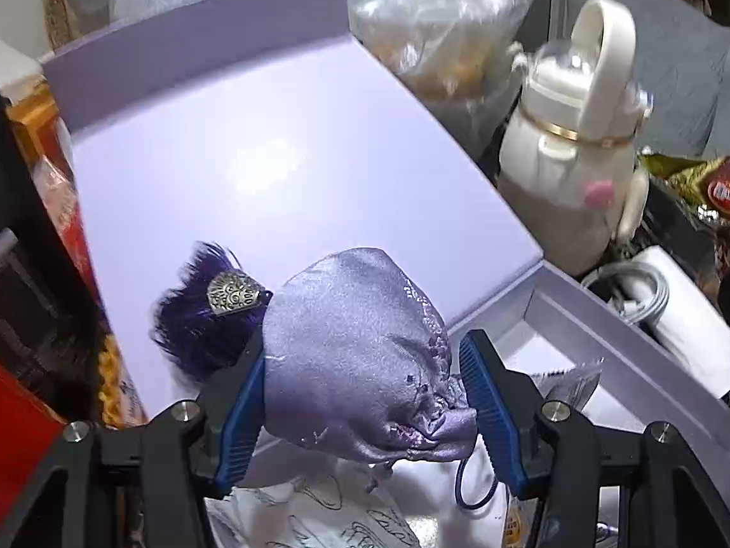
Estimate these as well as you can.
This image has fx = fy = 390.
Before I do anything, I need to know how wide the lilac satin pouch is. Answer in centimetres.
approx. 5.0 cm
